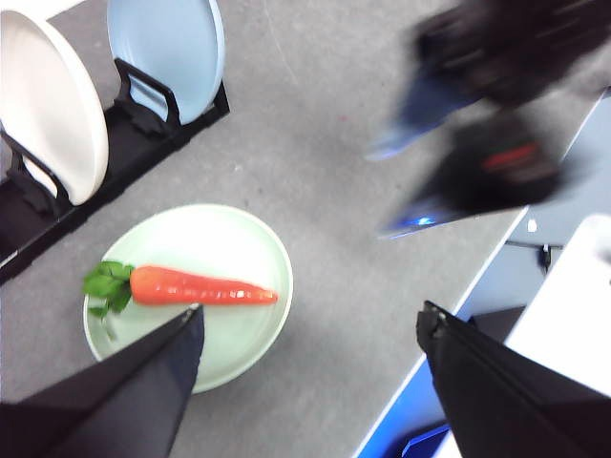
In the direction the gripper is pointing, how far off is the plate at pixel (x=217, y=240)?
The forward distance from the fingertips along the gripper's axis to the plate at pixel (x=217, y=240) is 33.4 cm.
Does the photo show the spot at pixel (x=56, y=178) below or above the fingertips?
In the photo, the spot at pixel (x=56, y=178) is above the fingertips.
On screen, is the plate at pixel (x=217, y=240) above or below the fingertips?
In the image, the plate at pixel (x=217, y=240) is above the fingertips.
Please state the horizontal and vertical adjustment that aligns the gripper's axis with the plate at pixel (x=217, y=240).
Aligning the claw with the plate at pixel (x=217, y=240) in the gripper's frame takes 10.7 cm to the left and 10.9 cm down.
